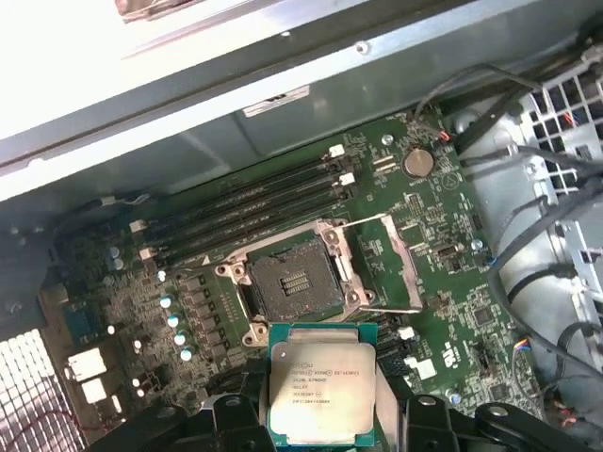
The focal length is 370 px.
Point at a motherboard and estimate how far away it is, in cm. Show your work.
Pixel: (354, 226)
Edges: (124, 372), (490, 253)
Span in the image = √((490 - 124)² + (372 - 253)²) = 385 px
Physical span ≈ 28.8 cm
Distance from the camera = focal length · physical span / span in the image = 370 · 28.8 / 385 = 27.7 cm
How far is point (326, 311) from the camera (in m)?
0.28
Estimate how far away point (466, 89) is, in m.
0.28
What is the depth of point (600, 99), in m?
0.22
